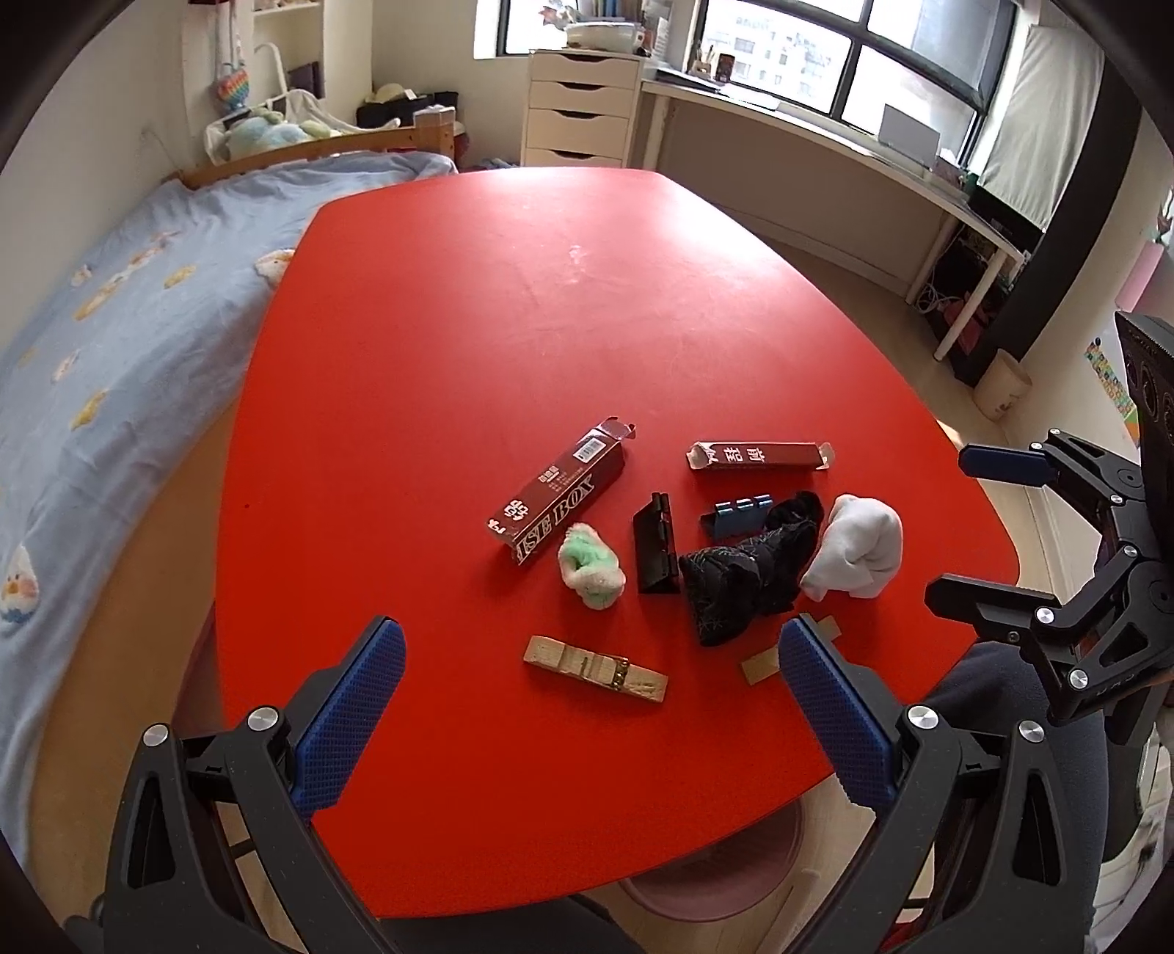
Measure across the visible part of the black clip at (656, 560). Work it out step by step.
True span ≈ 4.2 cm
Edges: (649, 500), (660, 593)
Span in pixels = √((660 - 649)² + (593 - 500)²) = 94 px
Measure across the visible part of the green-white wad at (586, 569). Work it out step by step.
True span ≈ 2.5 cm
Edges: (567, 586), (611, 549)
Span in pixels = √((611 - 567)² + (586 - 549)²) = 57 px
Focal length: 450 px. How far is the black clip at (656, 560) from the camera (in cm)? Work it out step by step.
Depth = focal length × true span / span in pixels = 450 × 4.2 / 94 = 20.1 cm
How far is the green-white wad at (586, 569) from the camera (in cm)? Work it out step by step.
Depth = focal length × true span / span in pixels = 450 × 2.5 / 57 = 19.7 cm
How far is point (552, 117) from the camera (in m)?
1.015
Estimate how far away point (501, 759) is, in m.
0.151
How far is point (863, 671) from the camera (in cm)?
8.0
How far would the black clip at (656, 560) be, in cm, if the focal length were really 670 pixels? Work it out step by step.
Depth = focal length × true span / span in pixels = 670 × 4.2 / 94 = 29.9 cm
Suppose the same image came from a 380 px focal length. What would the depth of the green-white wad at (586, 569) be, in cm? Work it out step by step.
Depth = focal length × true span / span in pixels = 380 × 2.5 / 57 = 16.7 cm
